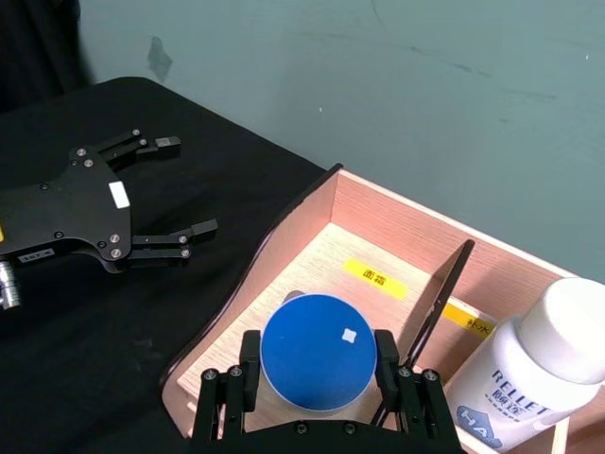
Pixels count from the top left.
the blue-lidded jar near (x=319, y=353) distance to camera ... 0.152 m
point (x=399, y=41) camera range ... 0.368 m
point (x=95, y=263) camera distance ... 0.376 m
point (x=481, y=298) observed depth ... 0.271 m
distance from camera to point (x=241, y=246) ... 0.406 m
